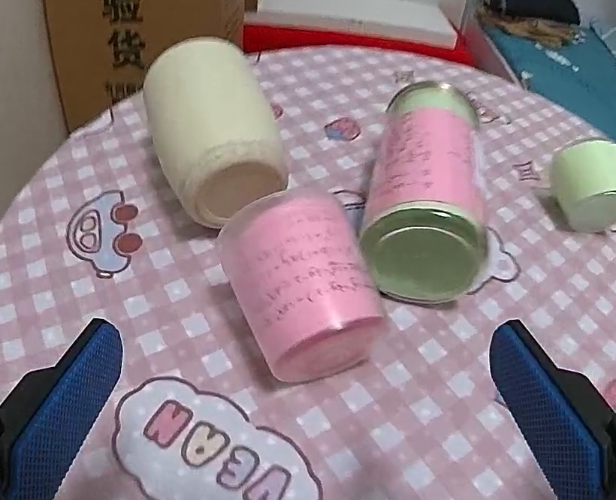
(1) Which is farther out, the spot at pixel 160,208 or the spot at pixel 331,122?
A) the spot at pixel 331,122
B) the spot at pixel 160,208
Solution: A
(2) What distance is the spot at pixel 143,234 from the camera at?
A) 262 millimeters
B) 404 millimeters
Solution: A
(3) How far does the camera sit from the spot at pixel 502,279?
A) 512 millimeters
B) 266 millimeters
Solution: B
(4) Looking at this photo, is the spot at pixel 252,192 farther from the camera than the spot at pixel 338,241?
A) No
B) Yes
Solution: B
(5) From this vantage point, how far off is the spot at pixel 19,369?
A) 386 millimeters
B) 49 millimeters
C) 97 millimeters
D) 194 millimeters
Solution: D
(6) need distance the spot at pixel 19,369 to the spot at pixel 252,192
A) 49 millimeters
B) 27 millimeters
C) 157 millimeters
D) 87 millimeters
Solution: C
